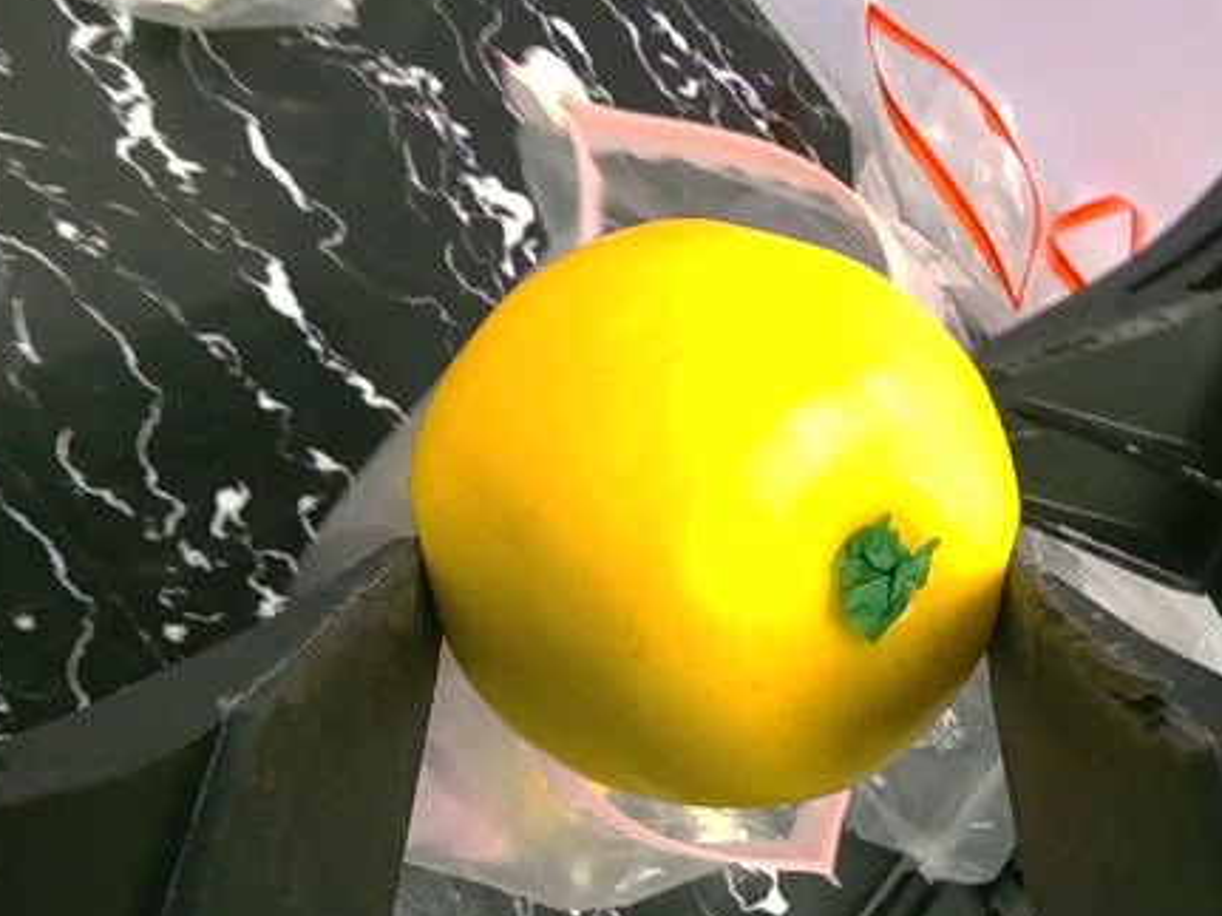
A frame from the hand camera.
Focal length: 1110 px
The estimated width of the yellow fruit at pixel (667, 429) is 7.1 centimetres.
